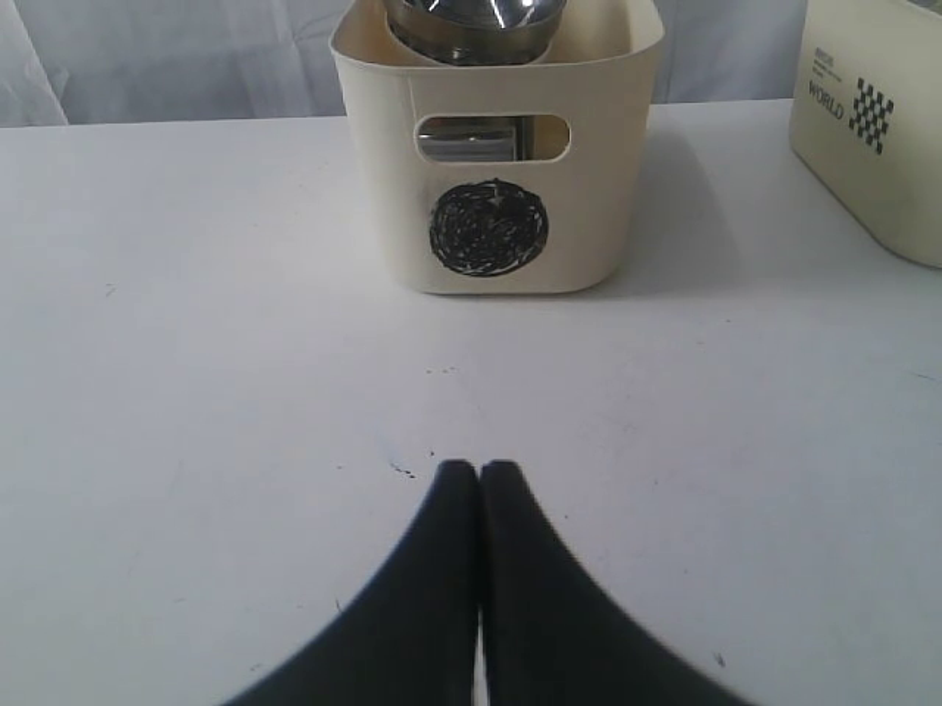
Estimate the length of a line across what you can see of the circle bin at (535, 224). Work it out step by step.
Real span ≈ 15.6 cm
Edge pixels: (356, 147), (642, 147)
Span in the image = 642 - 356 = 286 px
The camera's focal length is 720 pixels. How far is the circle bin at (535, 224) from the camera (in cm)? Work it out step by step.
Distance from the camera = focal length · real span / span in the image = 720 · 15.6 / 286 = 39.3 cm
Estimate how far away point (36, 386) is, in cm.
38.9
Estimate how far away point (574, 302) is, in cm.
43.7
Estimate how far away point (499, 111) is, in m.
0.357
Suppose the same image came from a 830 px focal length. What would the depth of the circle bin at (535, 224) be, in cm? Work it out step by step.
Distance from the camera = focal length · real span / span in the image = 830 · 15.6 / 286 = 45.3 cm
